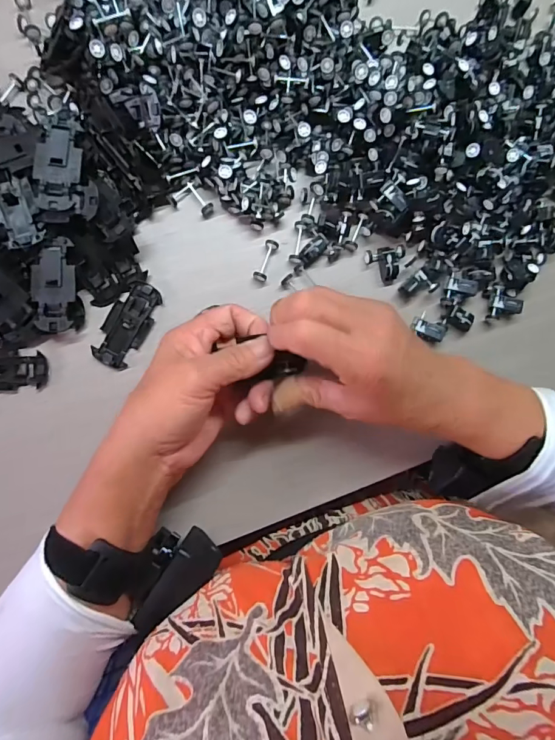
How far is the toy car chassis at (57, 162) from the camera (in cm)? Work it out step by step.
Edges: (61, 124), (53, 211)
Actual size ≈ 5.9 cm
Size in pixels = √((61 - 53)² + (211 - 124)²) = 87 px
Focal length ≈ 430 px
Distance = focal length · actual size / size in pixels = 430 · 5.9 / 87 = 29.2 cm
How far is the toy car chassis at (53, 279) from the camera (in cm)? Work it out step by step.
Edges: (56, 238), (55, 334)
Actual size ≈ 6.7 cm
Size in pixels = √((56 - 55)² + (334 - 238)²) = 96 px
Distance = focal length · actual size / size in pixels = 430 · 6.7 / 96 = 30.0 cm
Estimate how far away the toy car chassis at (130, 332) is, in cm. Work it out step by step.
Edges: (151, 285), (103, 364)
Actual size ≈ 6.8 cm
Size in pixels = √((151 - 103)² + (364 - 285)²) = 92 px
Distance = focal length · actual size / size in pixels = 430 · 6.8 / 92 = 31.8 cm
